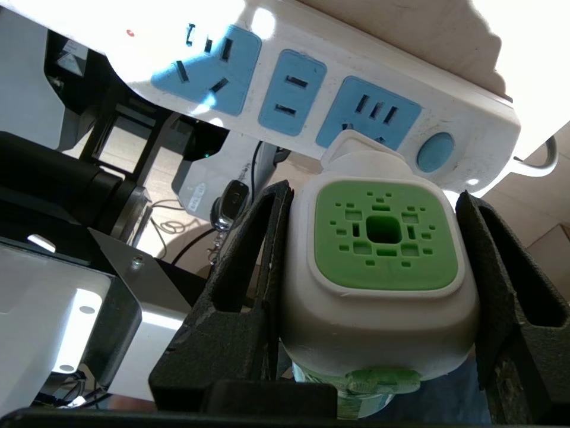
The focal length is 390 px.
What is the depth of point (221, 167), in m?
0.823
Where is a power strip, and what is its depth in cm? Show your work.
Location: (256, 66)
Opposite edges: (129, 20), (512, 149)
Size in pixels = √((512 - 129)² + (149 - 20)²) = 404 px
Real size ≈ 16.5 cm
Distance = focal length × real size / size in pixels = 390 × 16.5 / 404 = 15.9 cm
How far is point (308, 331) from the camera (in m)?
0.089
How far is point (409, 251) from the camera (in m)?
0.098
